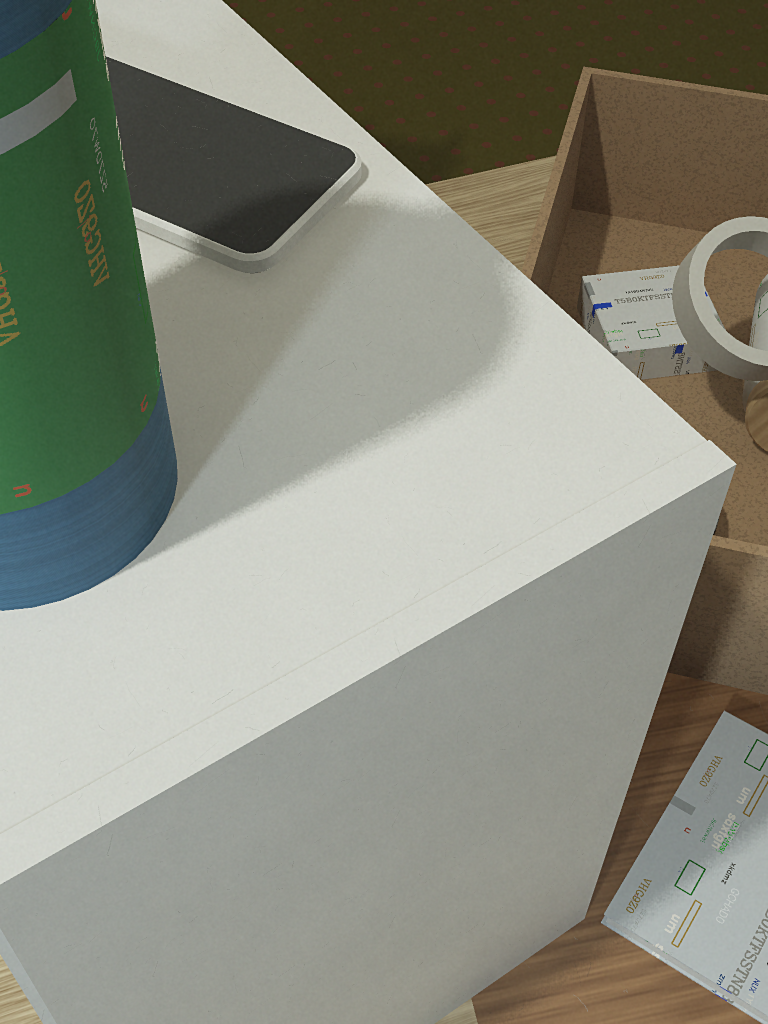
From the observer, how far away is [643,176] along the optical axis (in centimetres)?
96.0

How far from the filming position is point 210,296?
16.75 inches

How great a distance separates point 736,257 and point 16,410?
30.39 inches

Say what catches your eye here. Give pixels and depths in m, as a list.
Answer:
- box (639,321): 0.877 m

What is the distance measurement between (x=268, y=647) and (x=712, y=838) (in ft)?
1.329

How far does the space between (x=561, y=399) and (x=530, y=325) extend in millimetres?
33

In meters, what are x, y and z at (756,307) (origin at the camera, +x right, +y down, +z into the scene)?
(0.247, -0.136, 0.865)

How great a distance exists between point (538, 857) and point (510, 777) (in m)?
0.100

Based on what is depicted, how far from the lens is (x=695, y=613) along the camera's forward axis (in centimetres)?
69.6

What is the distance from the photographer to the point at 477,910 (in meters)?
0.535

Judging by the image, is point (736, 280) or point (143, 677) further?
point (736, 280)

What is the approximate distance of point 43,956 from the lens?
0.337 metres

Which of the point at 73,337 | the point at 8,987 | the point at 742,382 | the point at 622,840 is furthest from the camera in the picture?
the point at 742,382

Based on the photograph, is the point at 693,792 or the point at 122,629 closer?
the point at 122,629

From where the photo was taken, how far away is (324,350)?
410 millimetres

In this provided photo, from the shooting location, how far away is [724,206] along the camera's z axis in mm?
962

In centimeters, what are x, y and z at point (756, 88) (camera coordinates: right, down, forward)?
(62.2, -70.8, 217.9)

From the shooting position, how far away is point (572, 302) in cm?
93.3
